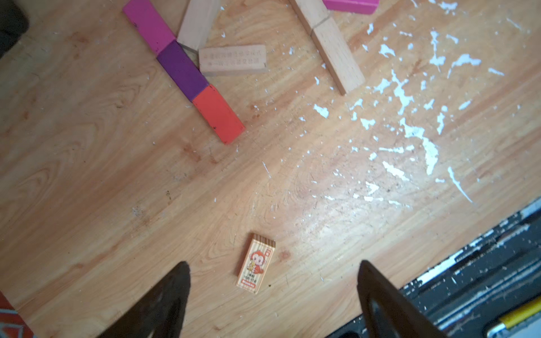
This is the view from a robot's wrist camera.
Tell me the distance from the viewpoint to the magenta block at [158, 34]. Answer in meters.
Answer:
0.211 meters
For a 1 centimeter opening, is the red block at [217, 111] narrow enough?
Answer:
No
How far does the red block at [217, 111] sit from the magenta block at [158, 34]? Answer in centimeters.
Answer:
10.3 centimeters
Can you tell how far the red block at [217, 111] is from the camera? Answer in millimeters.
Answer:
215 millimeters
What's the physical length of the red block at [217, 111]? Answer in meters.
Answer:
0.061 meters
